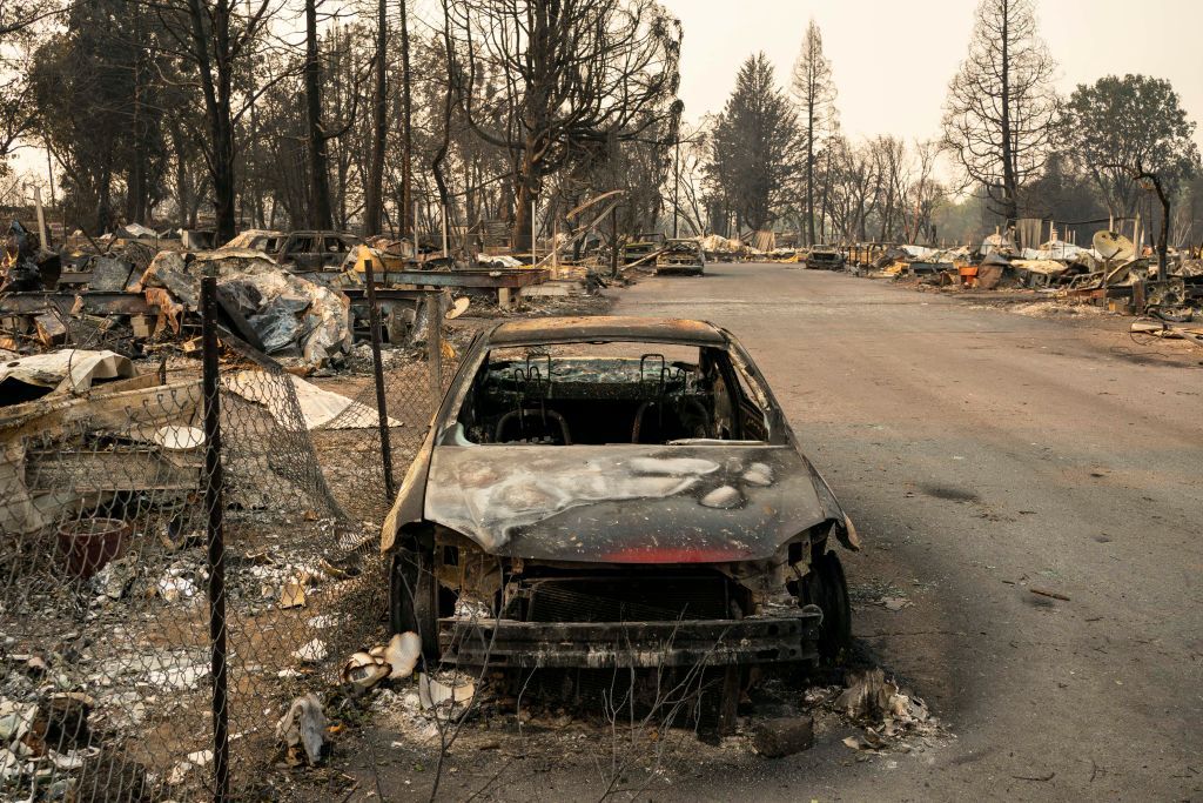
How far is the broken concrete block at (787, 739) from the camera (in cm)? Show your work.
Edges: (752, 741), (814, 732)
Actual size ≈ 21.3 cm
Apparent size = √((814 − 752)² + (741 − 732)²) = 63 px
Focal length ≈ 1080 px
Depth = focal length × actual size ÷ apparent size = 1080 × 21.3 ÷ 63 = 365.1 cm
